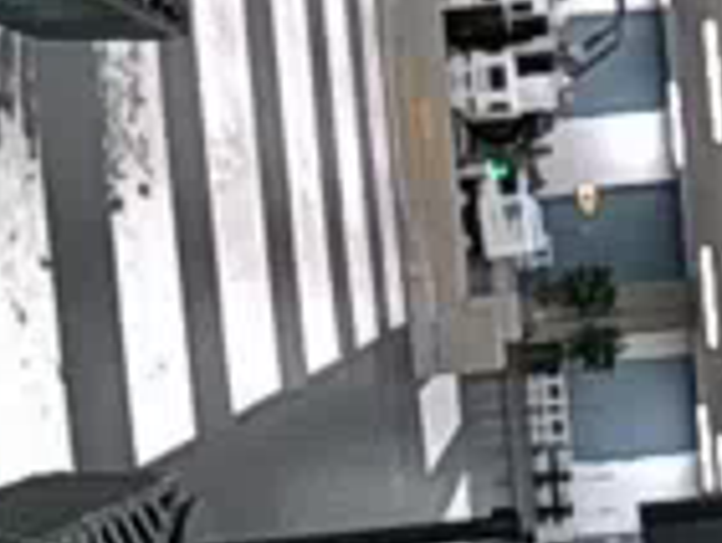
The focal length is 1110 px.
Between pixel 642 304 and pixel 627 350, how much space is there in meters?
0.479

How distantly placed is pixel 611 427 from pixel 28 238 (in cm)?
901.2

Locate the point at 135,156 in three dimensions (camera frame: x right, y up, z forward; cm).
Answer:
(-56.1, 29.9, 298.9)

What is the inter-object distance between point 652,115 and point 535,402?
3039mm

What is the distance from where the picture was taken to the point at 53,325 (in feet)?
8.081

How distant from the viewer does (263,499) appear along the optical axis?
3.719 m

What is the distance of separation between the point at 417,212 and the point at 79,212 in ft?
14.967

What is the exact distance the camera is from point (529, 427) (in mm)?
10791

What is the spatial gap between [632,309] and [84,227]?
860.8 cm

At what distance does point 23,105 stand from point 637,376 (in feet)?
29.444

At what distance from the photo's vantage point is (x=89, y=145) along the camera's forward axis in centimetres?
273.1

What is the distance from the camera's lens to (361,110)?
592.6cm

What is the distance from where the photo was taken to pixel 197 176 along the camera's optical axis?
342.3cm

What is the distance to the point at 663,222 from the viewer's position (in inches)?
414.54

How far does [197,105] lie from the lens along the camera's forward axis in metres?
3.486

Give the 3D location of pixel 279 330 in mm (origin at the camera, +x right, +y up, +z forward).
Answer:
(-274, -211, 4112)

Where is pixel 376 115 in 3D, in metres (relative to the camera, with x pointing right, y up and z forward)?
(0.110, 0.883, 6.320)

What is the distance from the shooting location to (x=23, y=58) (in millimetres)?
2464
